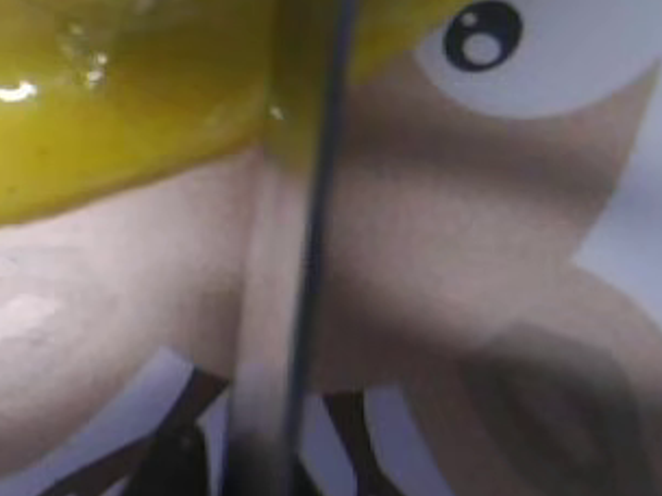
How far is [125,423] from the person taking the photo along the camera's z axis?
147 mm

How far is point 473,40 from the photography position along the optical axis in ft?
0.492

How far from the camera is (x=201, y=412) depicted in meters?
0.148

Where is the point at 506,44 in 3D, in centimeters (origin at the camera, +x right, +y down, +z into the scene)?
(2.4, -2.8, 15.1)

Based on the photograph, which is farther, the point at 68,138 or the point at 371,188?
the point at 371,188

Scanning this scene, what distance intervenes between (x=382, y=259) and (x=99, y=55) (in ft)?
0.177

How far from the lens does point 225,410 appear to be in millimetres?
149

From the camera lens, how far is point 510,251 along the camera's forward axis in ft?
0.500

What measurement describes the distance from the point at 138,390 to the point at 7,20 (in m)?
0.057

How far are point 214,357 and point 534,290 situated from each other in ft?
0.149

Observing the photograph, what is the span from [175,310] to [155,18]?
0.155ft

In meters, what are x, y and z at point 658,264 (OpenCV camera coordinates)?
(0.045, 0.002, 0.155)

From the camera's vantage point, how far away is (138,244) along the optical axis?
0.146 metres

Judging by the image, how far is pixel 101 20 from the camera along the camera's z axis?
0.114m

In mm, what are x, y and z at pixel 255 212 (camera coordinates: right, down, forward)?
(-10, -5, 148)

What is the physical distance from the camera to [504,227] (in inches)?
5.99

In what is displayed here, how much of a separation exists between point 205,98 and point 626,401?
0.077 meters

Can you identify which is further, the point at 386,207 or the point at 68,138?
the point at 386,207

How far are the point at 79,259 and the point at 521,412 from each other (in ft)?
0.213

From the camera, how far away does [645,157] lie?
0.154m
